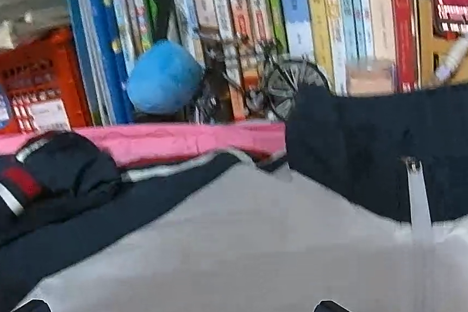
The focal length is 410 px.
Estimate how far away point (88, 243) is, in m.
0.25
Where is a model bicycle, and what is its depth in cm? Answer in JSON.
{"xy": [282, 73], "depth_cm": 39.2}
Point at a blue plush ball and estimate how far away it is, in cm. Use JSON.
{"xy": [164, 80], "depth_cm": 38.0}
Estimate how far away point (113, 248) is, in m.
0.24
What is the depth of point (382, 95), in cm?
29.3
